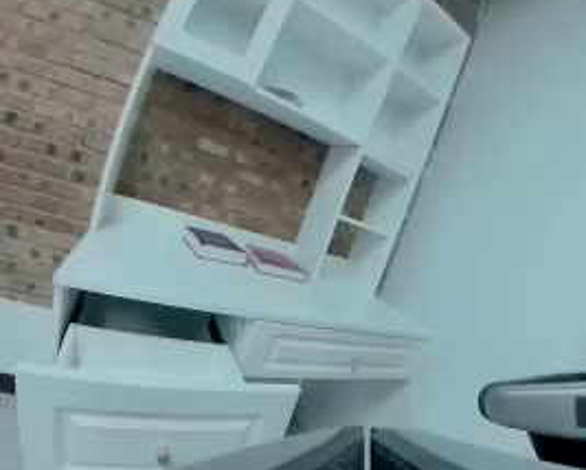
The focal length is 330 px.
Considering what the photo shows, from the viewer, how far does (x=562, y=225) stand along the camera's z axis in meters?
0.931

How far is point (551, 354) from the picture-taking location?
2.771ft

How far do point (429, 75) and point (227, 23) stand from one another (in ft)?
2.958

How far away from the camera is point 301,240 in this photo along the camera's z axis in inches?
51.88

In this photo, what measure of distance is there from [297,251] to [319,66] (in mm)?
735

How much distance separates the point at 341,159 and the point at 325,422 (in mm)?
1170

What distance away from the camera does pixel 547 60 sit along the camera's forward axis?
1.129 metres

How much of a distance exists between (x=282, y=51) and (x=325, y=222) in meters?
0.662

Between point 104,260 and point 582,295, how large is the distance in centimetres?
136.2

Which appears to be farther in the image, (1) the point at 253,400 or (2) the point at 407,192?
(2) the point at 407,192

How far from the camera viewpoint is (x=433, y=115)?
1.259 meters

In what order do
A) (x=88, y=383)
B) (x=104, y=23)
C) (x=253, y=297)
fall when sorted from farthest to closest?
(x=104, y=23), (x=253, y=297), (x=88, y=383)

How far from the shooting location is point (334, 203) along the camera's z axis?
1184 millimetres

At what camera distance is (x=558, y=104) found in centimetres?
104.6

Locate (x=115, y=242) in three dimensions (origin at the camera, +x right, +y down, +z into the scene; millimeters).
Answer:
(-466, 14, 858)

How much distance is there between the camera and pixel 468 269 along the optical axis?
1.224 m

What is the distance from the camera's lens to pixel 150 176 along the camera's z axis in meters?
1.188

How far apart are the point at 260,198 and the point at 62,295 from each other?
873mm

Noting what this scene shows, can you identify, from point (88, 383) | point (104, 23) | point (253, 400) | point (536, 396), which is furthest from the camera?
point (104, 23)

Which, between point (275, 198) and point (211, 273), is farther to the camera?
point (275, 198)

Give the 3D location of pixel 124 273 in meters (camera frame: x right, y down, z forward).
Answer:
(-0.352, 0.074, 0.679)

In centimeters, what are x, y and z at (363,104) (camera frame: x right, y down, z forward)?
(24.5, -48.9, 118.1)

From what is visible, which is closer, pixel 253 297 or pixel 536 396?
pixel 536 396
